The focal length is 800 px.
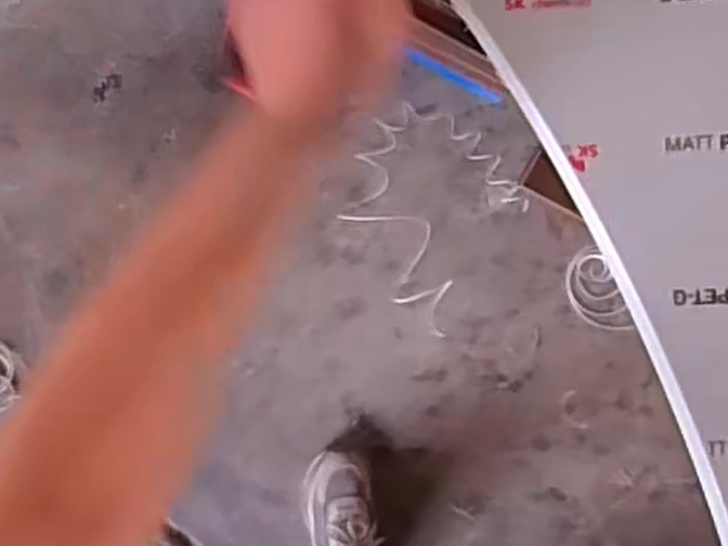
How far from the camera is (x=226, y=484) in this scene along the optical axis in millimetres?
1334

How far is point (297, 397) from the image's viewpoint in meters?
1.342

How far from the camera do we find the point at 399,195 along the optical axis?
1360mm

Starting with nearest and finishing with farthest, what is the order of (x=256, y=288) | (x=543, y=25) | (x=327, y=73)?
(x=327, y=73)
(x=543, y=25)
(x=256, y=288)

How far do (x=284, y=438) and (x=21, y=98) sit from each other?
2.415ft

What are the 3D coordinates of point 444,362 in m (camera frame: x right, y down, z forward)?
(0.122, 0.142, 1.336)

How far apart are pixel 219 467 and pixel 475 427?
421 mm

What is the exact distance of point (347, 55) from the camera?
15.94 inches

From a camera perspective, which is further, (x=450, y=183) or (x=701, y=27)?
(x=450, y=183)

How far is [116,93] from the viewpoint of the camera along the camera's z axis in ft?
4.250

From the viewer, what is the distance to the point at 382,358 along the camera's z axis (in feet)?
4.403

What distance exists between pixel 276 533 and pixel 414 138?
0.693m

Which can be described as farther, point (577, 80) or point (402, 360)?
point (402, 360)

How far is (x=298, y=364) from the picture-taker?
1.337 metres

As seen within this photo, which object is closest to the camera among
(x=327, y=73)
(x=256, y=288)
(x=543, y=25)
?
(x=327, y=73)

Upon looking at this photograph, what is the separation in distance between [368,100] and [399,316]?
0.395 meters

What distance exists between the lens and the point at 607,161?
46.1 centimetres

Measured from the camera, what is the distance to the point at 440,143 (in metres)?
1.407

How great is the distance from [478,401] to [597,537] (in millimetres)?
316

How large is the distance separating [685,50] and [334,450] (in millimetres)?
961

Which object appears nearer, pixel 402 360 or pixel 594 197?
pixel 594 197

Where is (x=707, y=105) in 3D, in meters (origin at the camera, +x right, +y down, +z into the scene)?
(0.179, -0.090, 0.466)

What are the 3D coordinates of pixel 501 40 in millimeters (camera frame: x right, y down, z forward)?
(72, -128, 455)
